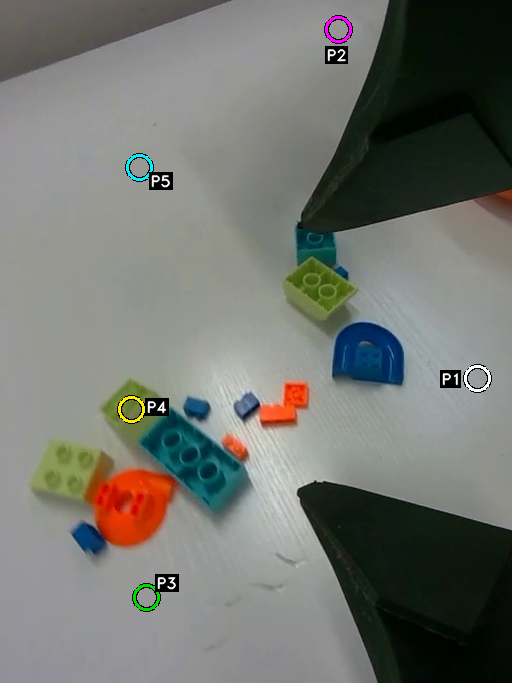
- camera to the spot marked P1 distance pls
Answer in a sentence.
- It's roughly 29.2 centimeters from the lens.
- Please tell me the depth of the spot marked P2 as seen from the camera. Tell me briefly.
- About 58.7 centimeters from the camera.
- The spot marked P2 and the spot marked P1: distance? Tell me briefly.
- Close to 53.9 centimeters.
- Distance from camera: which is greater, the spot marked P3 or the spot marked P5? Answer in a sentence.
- I think the spot marked P5.
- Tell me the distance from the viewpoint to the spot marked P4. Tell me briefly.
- Estimated at 29.2 centimeters.
